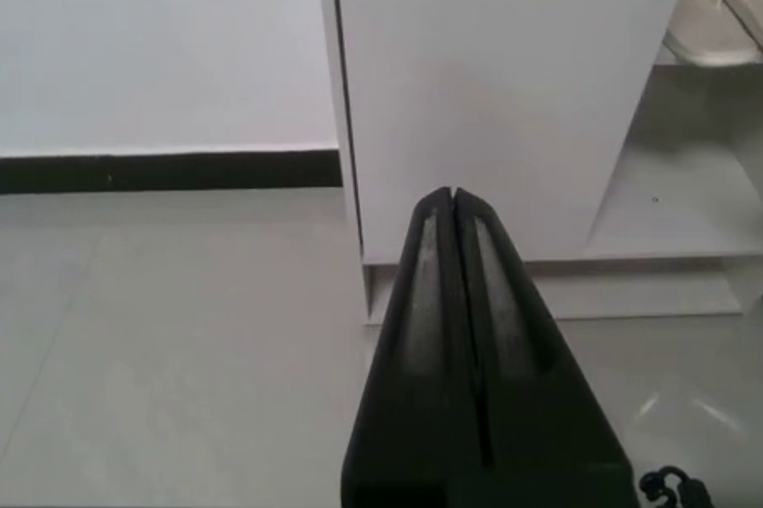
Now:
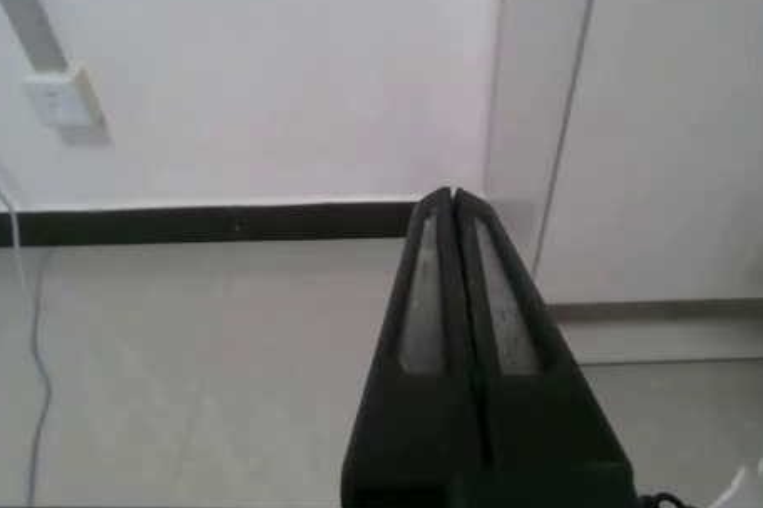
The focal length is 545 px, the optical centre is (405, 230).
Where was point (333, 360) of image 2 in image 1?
[186, 314]
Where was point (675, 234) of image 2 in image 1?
[499, 191]
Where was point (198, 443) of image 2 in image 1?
[36, 398]
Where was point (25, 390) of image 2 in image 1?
out of view
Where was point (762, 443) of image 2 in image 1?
[609, 402]
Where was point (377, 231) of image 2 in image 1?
[253, 181]
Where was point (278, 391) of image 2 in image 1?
[125, 346]
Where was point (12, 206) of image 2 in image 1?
out of view
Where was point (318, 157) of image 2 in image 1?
[173, 104]
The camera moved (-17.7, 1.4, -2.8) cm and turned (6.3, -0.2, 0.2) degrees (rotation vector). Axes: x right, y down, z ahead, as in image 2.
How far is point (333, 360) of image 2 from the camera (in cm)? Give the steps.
Same point in image 1: (186, 314)
Lens distortion: small
Without the rotation = (186, 314) rotated by (-6.3, 0.2, -0.2) degrees = (183, 377)
Disparity in x = 183 - 333 = -150 px
Pixels from centre = 183 - 405 = -222 px
Depth = (focal length × move right - pixels from centre × move ahead) / disparity = (545 × (-17.7) - (-222) × (-2.8)) / (-150) = (-9646.5 - 621.6) / (-150) = -10268.1 / (-150) = 68.5 cm
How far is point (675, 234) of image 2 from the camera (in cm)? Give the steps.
Same point in image 1: (499, 191)
Lens distortion: small
Without the rotation = (499, 191) rotated by (-6.3, 0.2, -0.2) degrees = (501, 251)
Disparity in x = 501 - 675 = -174 px
Pixels from centre = 501 - 405 = 96 px
Depth = (focal length × move right - pixels from centre × move ahead) / disparity = (545 × (-17.7) - 96 × (-2.8)) / (-174) = (-9646.5 - (-268.8)) / (-174) = -9377.7 / (-174) = 53.9 cm
